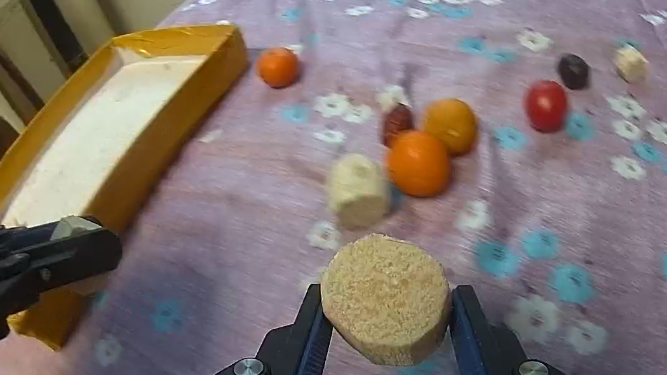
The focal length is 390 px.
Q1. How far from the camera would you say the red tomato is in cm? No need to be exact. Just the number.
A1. 22

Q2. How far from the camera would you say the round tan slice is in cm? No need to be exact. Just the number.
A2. 10

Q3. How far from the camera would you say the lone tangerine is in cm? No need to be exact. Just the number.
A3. 29

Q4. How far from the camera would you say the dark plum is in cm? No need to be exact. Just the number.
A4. 24

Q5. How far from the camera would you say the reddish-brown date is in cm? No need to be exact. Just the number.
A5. 24

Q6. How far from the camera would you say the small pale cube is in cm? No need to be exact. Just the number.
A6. 24

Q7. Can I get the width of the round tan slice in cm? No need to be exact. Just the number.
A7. 4

